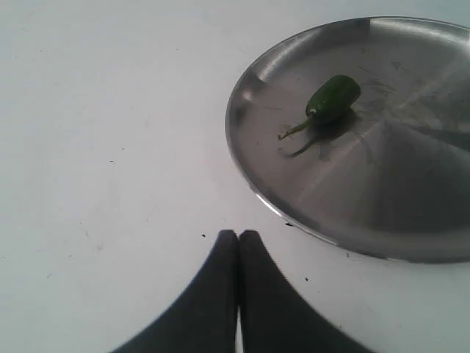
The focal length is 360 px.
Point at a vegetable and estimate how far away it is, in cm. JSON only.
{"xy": [332, 98], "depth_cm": 28.7}
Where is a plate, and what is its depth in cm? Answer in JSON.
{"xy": [411, 213], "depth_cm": 23.5}
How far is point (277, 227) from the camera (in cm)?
24.3
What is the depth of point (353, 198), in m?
0.248
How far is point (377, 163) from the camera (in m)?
0.265
